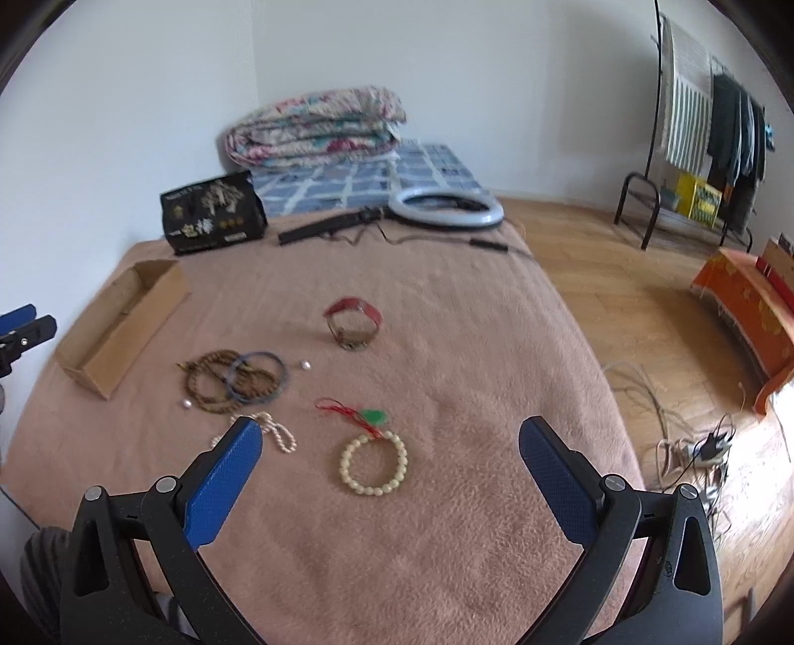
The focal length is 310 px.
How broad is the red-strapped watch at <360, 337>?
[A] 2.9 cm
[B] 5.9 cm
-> [B] 5.9 cm
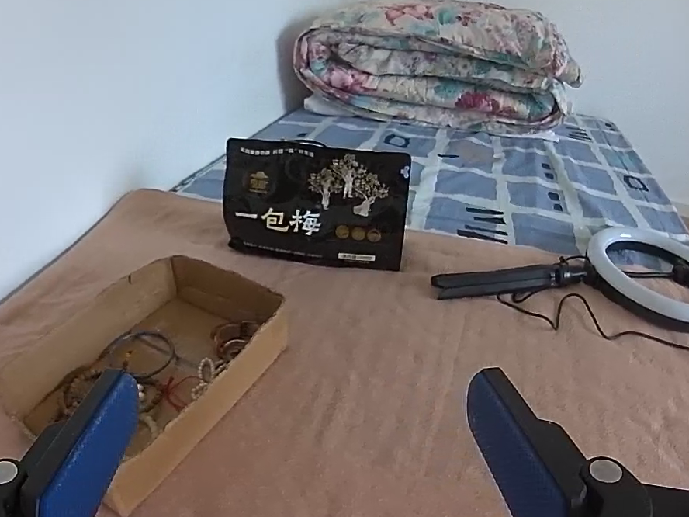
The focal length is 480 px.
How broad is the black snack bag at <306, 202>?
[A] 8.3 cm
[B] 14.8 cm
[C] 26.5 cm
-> [B] 14.8 cm
